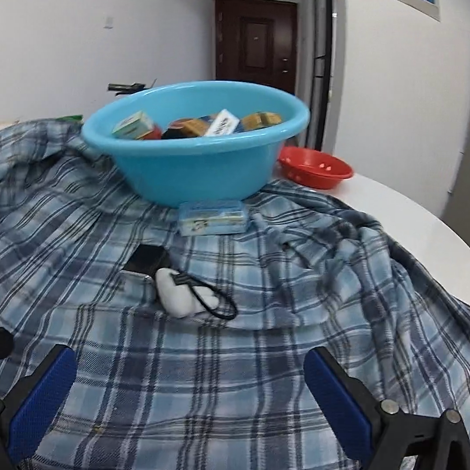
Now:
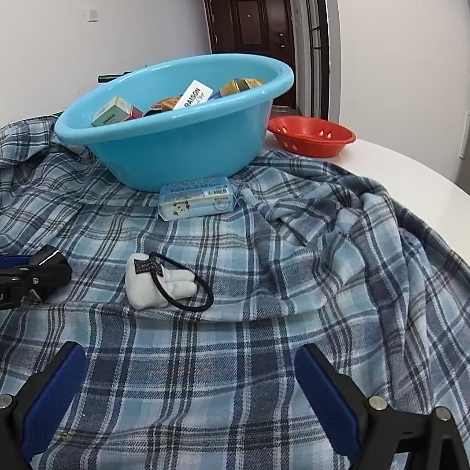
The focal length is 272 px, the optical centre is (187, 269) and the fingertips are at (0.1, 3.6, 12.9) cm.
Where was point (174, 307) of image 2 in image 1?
[206, 315]
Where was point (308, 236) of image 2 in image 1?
[311, 260]
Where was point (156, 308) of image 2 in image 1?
[190, 315]
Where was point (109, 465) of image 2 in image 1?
[147, 453]
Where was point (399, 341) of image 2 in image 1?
[388, 349]
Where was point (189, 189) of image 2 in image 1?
[207, 208]
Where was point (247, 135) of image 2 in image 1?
[262, 165]
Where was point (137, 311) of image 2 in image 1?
[171, 316]
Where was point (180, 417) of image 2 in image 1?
[211, 409]
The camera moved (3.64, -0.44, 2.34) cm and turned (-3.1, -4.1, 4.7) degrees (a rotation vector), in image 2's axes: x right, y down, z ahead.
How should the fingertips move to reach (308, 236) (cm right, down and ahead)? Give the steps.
Same point in image 1: (311, 260)
Lens distortion: too large to triangulate
Estimated depth ≈ 21.5 cm
Right of the camera ≈ 10.3 cm
Down from the camera ≈ -2.8 cm
From the fingertips = (right, down, depth) − fingertips = (10.3, -2.8, 21.5) − (0.1, 3.6, 12.9) = (10.2, -6.4, 8.6) cm
Between the fingers? no
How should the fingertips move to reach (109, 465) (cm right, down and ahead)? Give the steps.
Same point in image 1: (147, 453)
Lens distortion: too large to triangulate
Estimated depth ≈ 11.3 cm
Right of the camera ≈ -4.2 cm
Down from the camera ≈ 10.5 cm
From the fingertips = (right, down, depth) − fingertips = (-4.2, 10.5, 11.3) − (0.1, 3.6, 12.9) = (-4.3, 6.9, -1.6) cm
Between the fingers? no
